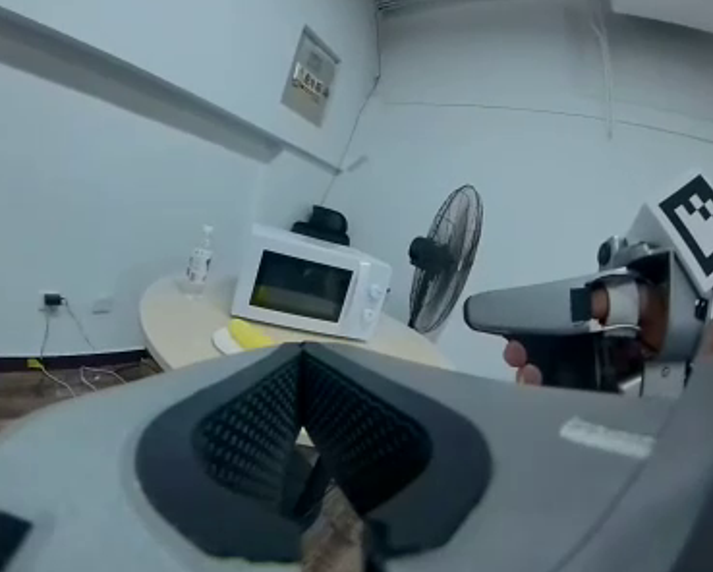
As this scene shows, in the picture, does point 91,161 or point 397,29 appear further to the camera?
point 397,29

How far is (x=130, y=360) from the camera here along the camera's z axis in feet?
4.439

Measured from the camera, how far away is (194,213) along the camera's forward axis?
1.384 meters

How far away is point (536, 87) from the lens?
63.69 inches

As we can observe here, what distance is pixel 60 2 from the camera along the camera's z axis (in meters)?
0.340

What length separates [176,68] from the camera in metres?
0.835

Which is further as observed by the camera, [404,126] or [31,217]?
[404,126]

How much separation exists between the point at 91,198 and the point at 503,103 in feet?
8.261

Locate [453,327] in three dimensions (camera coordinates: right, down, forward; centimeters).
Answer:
(61.9, 27.7, 195.1)

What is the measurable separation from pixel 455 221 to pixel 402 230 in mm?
539

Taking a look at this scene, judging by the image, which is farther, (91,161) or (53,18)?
(91,161)

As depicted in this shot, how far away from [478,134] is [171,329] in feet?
6.923

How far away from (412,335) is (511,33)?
2.240 meters

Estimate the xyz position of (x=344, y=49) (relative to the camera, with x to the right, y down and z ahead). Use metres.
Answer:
(-0.008, -1.697, 1.680)

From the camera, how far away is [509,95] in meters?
1.702

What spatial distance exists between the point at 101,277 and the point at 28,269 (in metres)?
0.343

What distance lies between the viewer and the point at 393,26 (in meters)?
1.937

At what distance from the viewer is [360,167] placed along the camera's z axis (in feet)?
7.119

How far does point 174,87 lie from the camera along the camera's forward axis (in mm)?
904

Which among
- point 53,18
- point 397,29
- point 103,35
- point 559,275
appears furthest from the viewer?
point 397,29

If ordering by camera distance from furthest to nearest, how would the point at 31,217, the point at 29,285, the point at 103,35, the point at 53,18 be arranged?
the point at 29,285, the point at 31,217, the point at 103,35, the point at 53,18

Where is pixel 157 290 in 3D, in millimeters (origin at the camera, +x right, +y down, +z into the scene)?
(-579, 42, 750)

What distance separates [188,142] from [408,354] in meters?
1.385
